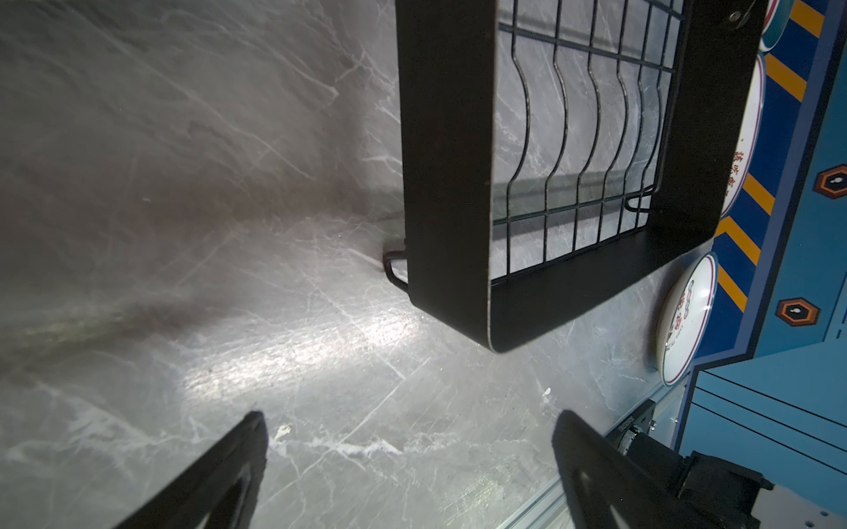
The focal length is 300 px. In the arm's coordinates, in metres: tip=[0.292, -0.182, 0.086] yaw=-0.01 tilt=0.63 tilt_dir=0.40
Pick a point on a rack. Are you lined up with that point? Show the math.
Rack: pixel (560, 197)
Going straight down, the gripper lands at: (337, 336)
Gap right in the picture ≈ 0.183 m
Gap up in the picture ≈ 0.062 m
Picture right, in the arm's axes = (cos(yaw), sin(yaw)) = (cos(-0.01), sin(-0.01)) = (1.000, -0.010)
Picture up, in the arm's axes = (-sin(yaw), cos(yaw)) = (0.010, 1.000)
Move = gap right * picture right + gap up * picture up = 0.183 * (1.000, -0.010) + 0.062 * (0.010, 1.000) = (0.184, 0.060) m
New position = tip + move = (0.292, -0.182) + (0.184, 0.060) = (0.476, -0.122) m
Length of the move = sqrt(0.184^2 + 0.060^2) = 0.194 m
Lined up (within 0.02 m)? 0.194 >= 0.02, so no
